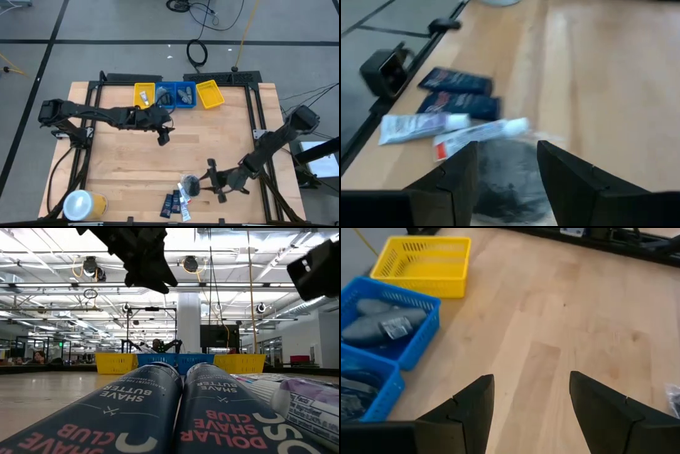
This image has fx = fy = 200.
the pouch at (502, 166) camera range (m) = 0.205
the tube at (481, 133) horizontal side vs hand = left
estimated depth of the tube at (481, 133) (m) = 0.213
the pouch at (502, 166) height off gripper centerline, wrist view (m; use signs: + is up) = -0.066
